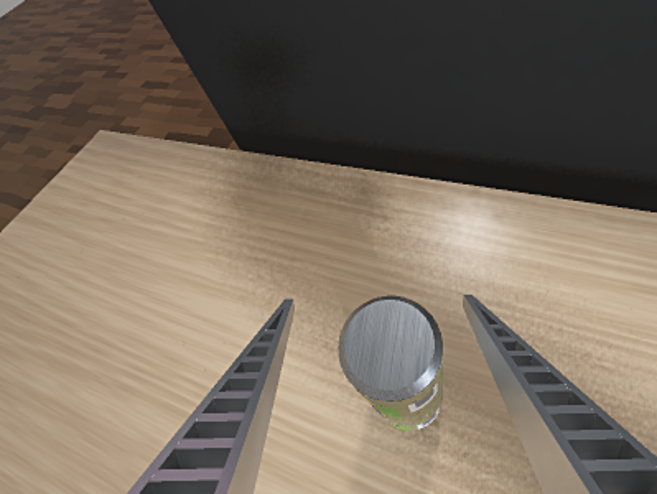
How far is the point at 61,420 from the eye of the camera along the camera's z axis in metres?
0.361

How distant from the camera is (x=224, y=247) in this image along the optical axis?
42.1cm

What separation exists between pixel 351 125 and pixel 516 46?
31.8 centimetres

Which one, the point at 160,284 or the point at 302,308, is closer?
the point at 302,308

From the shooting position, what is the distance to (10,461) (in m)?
0.353

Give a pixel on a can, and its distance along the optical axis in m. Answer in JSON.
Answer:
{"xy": [394, 359], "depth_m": 0.176}

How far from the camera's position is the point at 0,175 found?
6.482 feet

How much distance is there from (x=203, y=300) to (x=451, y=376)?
0.252 meters

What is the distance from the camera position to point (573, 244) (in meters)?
0.316

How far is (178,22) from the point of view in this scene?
0.663 meters

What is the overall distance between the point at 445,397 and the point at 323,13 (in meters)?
0.531

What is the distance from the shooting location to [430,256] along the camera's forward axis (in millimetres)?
348

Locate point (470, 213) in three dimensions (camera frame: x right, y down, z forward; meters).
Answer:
(0.144, -0.034, 0.361)

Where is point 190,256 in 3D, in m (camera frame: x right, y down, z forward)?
(-0.152, 0.010, 0.427)

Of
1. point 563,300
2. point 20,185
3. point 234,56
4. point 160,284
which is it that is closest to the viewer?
point 563,300

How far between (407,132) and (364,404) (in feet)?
1.661

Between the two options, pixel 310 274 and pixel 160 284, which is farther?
pixel 160 284

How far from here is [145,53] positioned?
234.4cm
